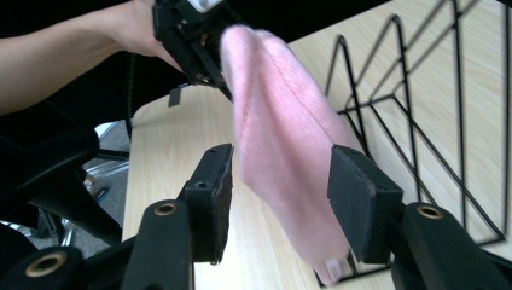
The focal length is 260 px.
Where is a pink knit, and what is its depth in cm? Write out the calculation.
Pixel: (289, 125)
Endpoints: (240, 162), (351, 143)
Size in pixels = √((351 − 240)² + (162 − 143)²) = 113 px
Actual size ≈ 6.2 cm
Depth = focal length × actual size ÷ size in pixels = 260 × 6.2 ÷ 113 = 14.3 cm
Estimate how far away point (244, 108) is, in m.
0.135
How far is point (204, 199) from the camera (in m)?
0.071
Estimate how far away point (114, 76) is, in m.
1.073
